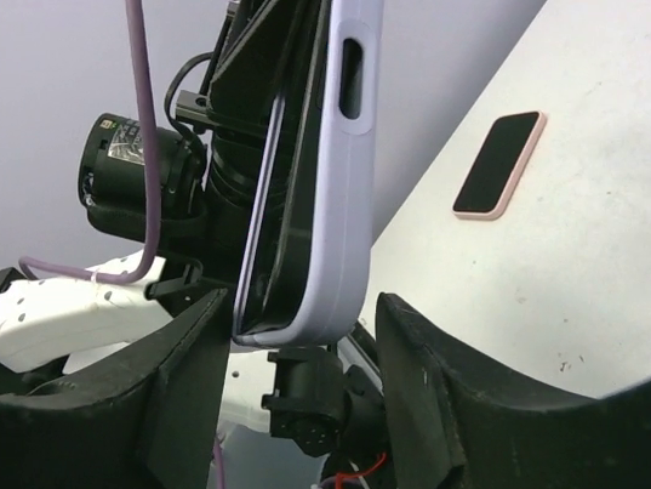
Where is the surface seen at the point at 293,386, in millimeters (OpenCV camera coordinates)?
(-29, 131, 439)

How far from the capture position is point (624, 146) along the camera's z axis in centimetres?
46.9

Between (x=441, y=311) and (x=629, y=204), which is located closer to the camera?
(x=629, y=204)

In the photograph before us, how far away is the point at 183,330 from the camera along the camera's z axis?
0.106 m

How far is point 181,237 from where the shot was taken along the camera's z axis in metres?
0.287

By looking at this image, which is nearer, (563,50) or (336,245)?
(336,245)

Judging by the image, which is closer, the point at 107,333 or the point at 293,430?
the point at 107,333

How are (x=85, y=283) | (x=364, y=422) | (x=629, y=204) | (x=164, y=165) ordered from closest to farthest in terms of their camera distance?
(x=164, y=165) < (x=85, y=283) < (x=629, y=204) < (x=364, y=422)

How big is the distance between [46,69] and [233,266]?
42.9 cm

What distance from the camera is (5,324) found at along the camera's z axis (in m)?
0.361

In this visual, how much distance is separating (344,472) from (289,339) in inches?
17.86

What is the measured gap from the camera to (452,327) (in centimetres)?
52.3

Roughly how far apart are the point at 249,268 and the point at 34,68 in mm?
562

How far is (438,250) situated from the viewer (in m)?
0.605

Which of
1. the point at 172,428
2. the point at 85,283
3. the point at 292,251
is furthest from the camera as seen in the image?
the point at 85,283

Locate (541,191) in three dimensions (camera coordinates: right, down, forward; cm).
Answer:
(23.5, -5.8, 52.3)

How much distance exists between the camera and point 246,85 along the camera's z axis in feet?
0.564

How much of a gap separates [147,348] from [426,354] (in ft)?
0.182

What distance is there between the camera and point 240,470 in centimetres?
69.7

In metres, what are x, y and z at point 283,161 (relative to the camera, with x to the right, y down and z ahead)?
(-0.012, -0.023, 0.132)

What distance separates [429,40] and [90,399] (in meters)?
0.746

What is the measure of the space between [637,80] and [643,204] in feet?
0.528

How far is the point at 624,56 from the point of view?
53.0 centimetres
